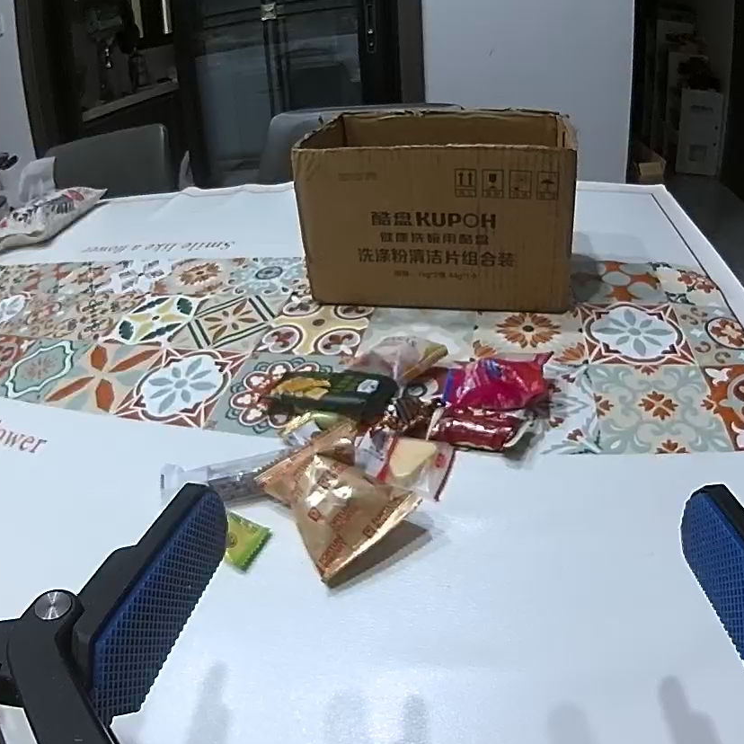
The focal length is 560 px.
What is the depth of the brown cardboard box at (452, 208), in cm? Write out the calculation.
Actual size ≈ 22.9 cm
Endpoints: (298, 203), (573, 212)
Apparent size = √((573 − 298)² + (212 − 203)²) = 275 px
Depth = focal length × actual size ÷ apparent size = 560 × 22.9 ÷ 275 = 46.6 cm
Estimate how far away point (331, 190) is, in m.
0.441
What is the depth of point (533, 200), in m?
0.424
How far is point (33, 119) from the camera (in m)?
1.583
